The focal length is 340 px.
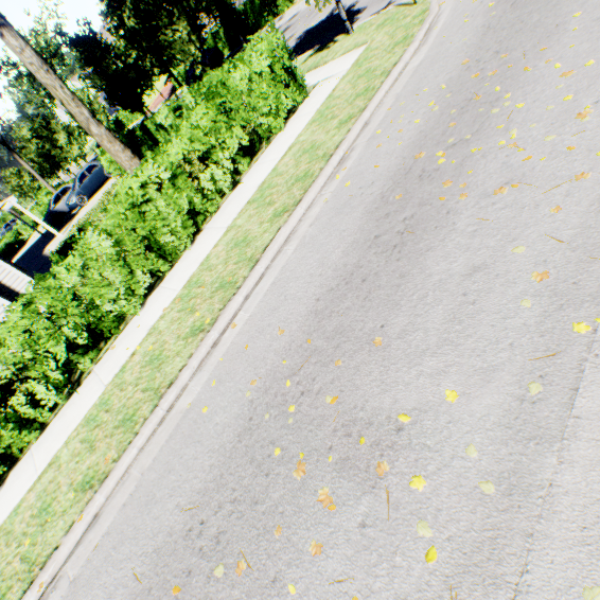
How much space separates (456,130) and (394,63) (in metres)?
3.81

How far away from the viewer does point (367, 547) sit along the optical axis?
252 cm

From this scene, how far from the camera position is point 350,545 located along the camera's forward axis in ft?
8.50

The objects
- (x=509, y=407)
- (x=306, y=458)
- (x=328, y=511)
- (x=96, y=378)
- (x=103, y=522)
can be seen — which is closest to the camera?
(x=509, y=407)

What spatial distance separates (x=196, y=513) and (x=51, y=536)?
8.81 feet

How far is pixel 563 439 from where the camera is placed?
2267mm

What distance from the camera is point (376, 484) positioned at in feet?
9.02

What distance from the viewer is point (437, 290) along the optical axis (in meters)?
3.57

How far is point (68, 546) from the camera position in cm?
431

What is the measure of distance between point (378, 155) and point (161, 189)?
17.6 feet

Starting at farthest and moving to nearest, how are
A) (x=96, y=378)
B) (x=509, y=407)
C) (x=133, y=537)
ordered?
(x=96, y=378) → (x=133, y=537) → (x=509, y=407)

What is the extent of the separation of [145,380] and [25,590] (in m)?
2.92

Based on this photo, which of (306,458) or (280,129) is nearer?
(306,458)

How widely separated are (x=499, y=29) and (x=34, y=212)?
4697 centimetres

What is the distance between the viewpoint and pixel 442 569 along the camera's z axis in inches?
86.7

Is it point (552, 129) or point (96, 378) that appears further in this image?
point (96, 378)

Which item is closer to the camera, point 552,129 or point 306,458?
point 306,458

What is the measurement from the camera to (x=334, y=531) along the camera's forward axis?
8.90 feet

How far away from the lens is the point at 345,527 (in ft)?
8.83

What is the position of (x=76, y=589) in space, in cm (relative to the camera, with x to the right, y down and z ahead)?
(-264, 344, 390)

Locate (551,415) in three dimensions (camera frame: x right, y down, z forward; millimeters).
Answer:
(1802, 828, 2386)

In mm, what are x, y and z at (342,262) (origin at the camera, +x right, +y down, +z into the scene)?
(599, -515, 4755)

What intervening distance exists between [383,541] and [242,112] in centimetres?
912
